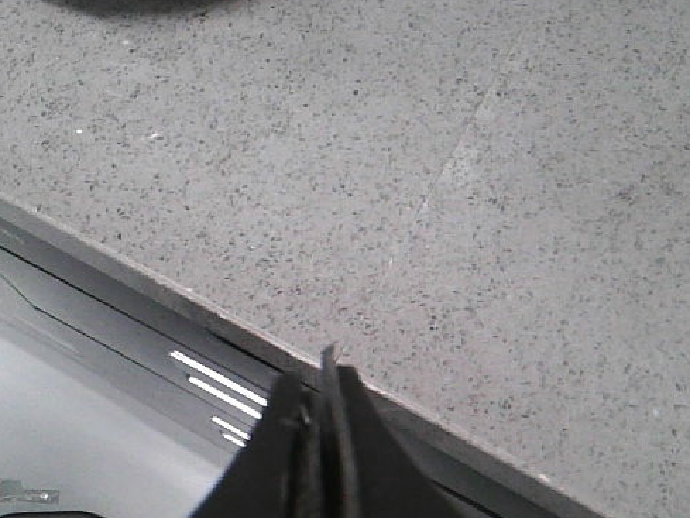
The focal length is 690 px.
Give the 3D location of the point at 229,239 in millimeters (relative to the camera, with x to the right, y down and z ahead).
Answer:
(-56, -10, 333)

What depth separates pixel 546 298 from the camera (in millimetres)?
325

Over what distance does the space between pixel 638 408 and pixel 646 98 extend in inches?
6.61

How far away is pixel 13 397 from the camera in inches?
45.91

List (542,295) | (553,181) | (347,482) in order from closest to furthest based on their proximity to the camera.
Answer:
(347,482) < (542,295) < (553,181)

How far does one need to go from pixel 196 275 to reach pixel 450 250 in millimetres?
121

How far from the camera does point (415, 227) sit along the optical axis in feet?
1.112

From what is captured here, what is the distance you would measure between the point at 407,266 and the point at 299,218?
57 mm

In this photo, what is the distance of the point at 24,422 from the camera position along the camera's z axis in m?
1.149

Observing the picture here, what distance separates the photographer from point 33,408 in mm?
1159

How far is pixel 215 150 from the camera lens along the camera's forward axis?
355mm

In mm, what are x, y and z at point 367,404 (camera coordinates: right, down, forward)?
(3, 21, 100)

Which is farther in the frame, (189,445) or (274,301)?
(189,445)

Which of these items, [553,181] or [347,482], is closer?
[347,482]

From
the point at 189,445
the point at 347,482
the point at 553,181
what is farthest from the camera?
the point at 189,445

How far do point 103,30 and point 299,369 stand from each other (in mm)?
225

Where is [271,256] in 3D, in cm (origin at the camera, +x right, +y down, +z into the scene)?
(-3.5, -0.1, 33.0)

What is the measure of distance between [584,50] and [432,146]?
10.8 cm

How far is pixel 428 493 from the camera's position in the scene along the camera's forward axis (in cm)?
7.9

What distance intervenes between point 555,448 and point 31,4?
364 mm

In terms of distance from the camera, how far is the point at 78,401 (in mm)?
1168

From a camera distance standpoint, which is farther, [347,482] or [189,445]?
[189,445]

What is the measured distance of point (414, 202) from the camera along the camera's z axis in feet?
1.131
